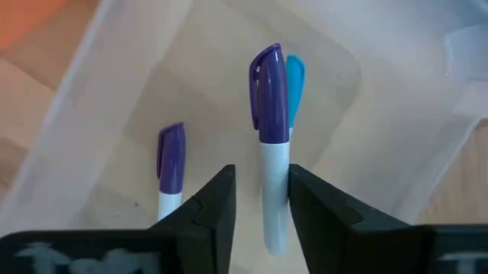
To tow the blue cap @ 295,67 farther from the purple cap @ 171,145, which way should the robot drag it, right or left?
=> right
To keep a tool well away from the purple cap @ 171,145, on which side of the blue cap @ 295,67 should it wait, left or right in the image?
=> right
